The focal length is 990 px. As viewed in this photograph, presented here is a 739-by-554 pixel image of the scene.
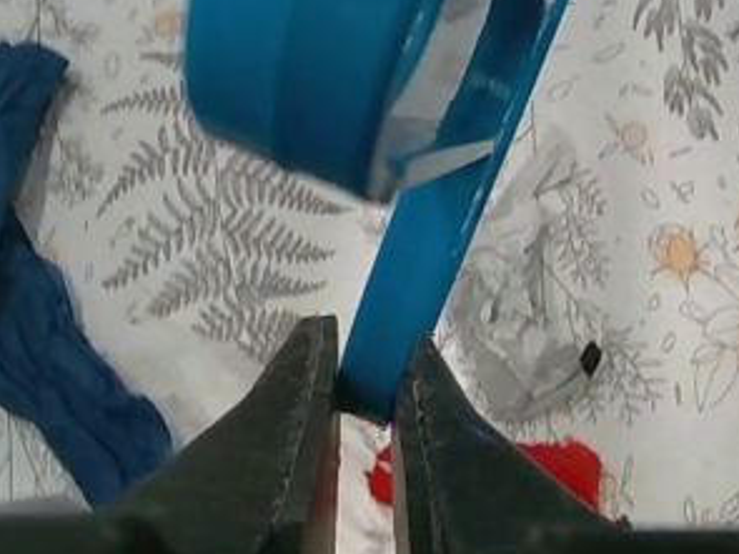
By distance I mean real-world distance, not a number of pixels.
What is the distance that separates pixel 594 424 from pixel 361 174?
28.0cm

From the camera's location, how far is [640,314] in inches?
14.40

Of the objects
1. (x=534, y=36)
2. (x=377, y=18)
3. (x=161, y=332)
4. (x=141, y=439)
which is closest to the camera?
(x=377, y=18)

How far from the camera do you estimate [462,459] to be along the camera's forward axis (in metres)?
0.093

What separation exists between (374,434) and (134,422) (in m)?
0.088

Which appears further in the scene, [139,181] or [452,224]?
[139,181]

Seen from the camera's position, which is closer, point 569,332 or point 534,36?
point 534,36

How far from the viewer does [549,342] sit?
353 millimetres

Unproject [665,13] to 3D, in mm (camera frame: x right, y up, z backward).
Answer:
(117, 104, -383)

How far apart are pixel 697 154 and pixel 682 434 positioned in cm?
10.6

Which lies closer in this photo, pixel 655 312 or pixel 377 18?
pixel 377 18

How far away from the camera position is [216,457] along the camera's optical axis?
0.094 m

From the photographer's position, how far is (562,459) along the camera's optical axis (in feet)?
1.170

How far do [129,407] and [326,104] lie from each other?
27.9 centimetres

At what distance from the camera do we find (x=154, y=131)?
39.7 centimetres

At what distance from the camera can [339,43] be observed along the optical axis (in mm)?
91

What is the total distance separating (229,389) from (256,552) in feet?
1.019

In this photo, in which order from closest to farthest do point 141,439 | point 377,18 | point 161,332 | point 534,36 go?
1. point 377,18
2. point 534,36
3. point 141,439
4. point 161,332

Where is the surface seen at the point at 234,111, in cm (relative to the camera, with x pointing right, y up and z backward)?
(-1.4, 1.7, -10.1)

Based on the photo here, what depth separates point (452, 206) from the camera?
14.4 cm

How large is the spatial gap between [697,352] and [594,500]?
0.217ft

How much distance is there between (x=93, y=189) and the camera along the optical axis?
0.396 meters

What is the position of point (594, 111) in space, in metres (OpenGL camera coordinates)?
(0.088, 0.064, -0.380)
